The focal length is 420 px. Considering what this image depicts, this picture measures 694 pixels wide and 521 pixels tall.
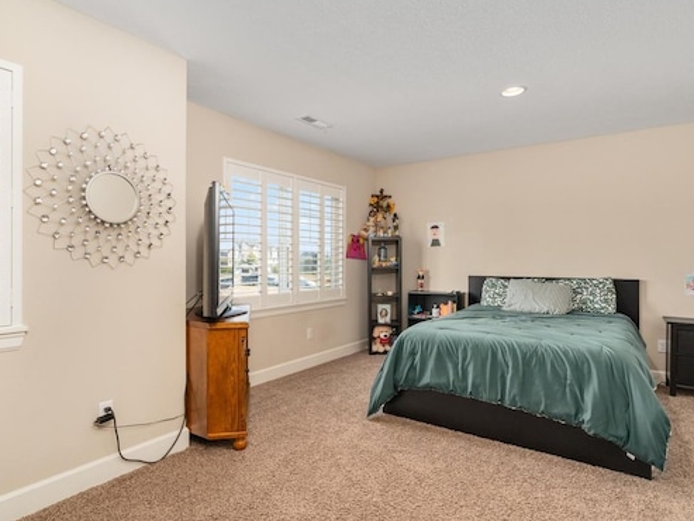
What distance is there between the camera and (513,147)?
188 inches

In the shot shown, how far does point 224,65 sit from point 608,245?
3998mm

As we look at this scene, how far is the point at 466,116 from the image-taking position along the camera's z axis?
3752mm

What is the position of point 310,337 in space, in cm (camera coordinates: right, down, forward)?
(-41, 86, 472)

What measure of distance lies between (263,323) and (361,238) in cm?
186

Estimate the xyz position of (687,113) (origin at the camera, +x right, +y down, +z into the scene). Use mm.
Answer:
(2992, -1291, 3636)

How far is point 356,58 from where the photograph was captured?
2.70 meters

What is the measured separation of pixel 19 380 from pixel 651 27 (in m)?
3.71

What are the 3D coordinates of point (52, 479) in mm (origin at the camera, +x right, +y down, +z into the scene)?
(-1454, 1084, 2106)

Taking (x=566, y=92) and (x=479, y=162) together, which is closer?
(x=566, y=92)

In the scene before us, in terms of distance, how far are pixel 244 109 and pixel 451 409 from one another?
9.68 ft

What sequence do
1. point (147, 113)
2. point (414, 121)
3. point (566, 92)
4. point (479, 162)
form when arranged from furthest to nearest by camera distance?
point (479, 162) → point (414, 121) → point (566, 92) → point (147, 113)

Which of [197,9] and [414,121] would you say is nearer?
[197,9]

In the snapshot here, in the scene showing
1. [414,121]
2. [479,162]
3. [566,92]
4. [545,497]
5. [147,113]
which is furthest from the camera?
[479,162]

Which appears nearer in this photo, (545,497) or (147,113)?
(545,497)

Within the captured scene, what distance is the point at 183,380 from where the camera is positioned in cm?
272

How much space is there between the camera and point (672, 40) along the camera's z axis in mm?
2405

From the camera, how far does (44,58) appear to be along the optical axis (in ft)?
6.87

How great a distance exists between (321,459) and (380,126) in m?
2.97

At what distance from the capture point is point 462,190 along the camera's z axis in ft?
17.0

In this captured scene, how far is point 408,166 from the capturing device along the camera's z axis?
5.59m

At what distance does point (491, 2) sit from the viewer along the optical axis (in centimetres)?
209

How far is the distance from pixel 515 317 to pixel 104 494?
10.7ft
